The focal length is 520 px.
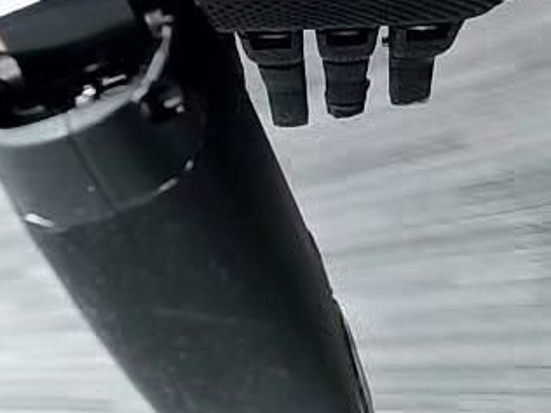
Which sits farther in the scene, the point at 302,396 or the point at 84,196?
the point at 302,396

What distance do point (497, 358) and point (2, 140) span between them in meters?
0.647

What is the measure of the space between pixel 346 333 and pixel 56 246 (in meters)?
0.056

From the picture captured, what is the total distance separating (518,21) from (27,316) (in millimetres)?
1097

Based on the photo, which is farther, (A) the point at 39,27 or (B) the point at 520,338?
(B) the point at 520,338

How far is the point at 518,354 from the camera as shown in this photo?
1.973 ft

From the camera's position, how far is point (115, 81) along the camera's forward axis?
0.214 ft

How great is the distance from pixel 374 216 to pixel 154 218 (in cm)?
65.2

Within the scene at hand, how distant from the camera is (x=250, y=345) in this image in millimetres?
87

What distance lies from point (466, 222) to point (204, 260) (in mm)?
609

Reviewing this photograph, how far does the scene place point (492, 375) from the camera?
0.619 m

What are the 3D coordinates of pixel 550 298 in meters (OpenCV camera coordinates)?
(0.301, 0.100, 0.581)

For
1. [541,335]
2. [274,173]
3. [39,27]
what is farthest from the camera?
[541,335]

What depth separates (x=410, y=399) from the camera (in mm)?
677

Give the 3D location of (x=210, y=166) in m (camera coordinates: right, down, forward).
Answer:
(-0.009, -0.006, 0.072)

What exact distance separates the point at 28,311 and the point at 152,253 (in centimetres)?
122.6

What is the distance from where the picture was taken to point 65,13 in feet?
0.204

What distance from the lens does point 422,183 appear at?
2.191ft

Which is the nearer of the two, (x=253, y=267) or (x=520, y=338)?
(x=253, y=267)

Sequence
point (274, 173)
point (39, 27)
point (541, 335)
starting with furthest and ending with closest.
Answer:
point (541, 335) > point (274, 173) > point (39, 27)

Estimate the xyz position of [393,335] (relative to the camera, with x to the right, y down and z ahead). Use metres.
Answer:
(0.152, 0.165, 0.690)

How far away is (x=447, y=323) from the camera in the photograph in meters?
0.651

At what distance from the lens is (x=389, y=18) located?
0.256 feet
